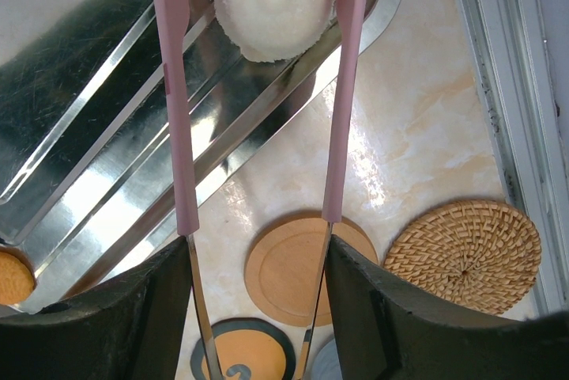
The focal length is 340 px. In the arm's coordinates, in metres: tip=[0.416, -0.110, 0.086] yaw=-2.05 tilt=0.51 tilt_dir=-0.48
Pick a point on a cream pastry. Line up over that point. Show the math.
Cream pastry: pixel (274, 24)
Where the gripper would land: (260, 188)
Error right in the image ≈ 0.006 m
Error up in the image ≈ 0.089 m
Image right, in the arm's axes = (cos(yaw), sin(yaw)) = (cos(-2.05), sin(-2.05)) = (-0.461, -0.887)
Image up, in the arm's axes = (-sin(yaw), cos(yaw)) = (0.887, -0.461)
Move = error right × image right + error up × image up = 0.006 × (-0.461, -0.887) + 0.089 × (0.887, -0.461) = (0.076, -0.046) m
Goal = tip + move = (0.416, -0.110) + (0.076, -0.046) = (0.492, -0.156) m
Length of the move = √(0.076² + (-0.046)²) = 0.089 m
Lined up to begin with (within 0.02 m)? 0.089 ≥ 0.02, so no
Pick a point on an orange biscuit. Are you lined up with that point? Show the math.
Orange biscuit: pixel (0, 276)
Where the gripper would land: (260, 188)
Error right in the image ≈ -0.173 m
Error up in the image ≈ -0.060 m
Image right, in the arm's axes = (cos(yaw), sin(yaw)) = (cos(-2.05), sin(-2.05)) = (-0.461, -0.887)
Image up, in the arm's axes = (-sin(yaw), cos(yaw)) = (0.887, -0.461)
Move = error right × image right + error up × image up = -0.173 × (-0.461, -0.887) + (-0.060) × (0.887, -0.461) = (0.027, 0.181) m
Goal = tip + move = (0.416, -0.110) + (0.027, 0.181) = (0.443, 0.071) m
Length of the move = √(0.027² + 0.181²) = 0.183 m
Lined up (within 0.02 m)? 0.183 ≥ 0.02, so no
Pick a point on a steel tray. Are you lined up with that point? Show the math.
Steel tray: pixel (51, 96)
Where the gripper would land: (260, 188)
Error right in the image ≈ -0.115 m
Error up in the image ≈ 0.055 m
Image right, in the arm's axes = (cos(yaw), sin(yaw)) = (cos(-2.05), sin(-2.05)) = (-0.461, -0.887)
Image up, in the arm's axes = (-sin(yaw), cos(yaw)) = (0.887, -0.461)
Move = error right × image right + error up × image up = -0.115 × (-0.461, -0.887) + 0.055 × (0.887, -0.461) = (0.102, 0.077) m
Goal = tip + move = (0.416, -0.110) + (0.102, 0.077) = (0.518, -0.033) m
Length of the move = √(0.102² + 0.077²) = 0.128 m
Lined up (within 0.02 m)? 0.128 ≥ 0.02, so no
